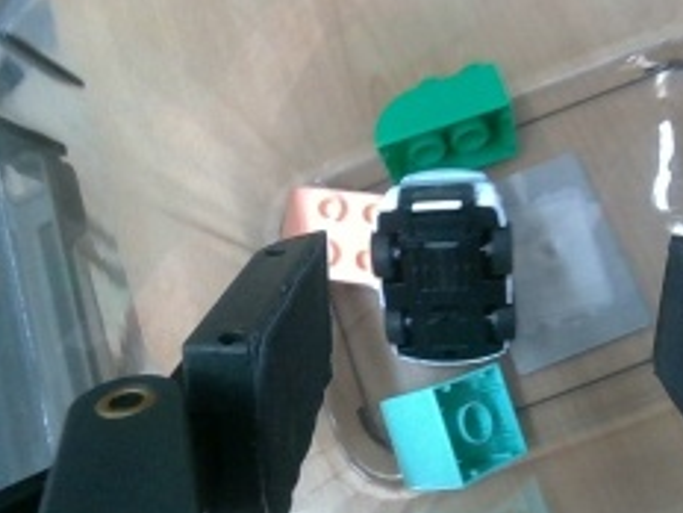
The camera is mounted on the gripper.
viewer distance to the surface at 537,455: 21.7 cm
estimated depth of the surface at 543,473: 21.6 cm
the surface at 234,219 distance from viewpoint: 26.6 cm
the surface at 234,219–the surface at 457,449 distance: 12.9 cm
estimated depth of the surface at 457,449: 19.8 cm
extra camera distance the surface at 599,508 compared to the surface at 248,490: 13.4 cm
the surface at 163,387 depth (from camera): 7.2 cm
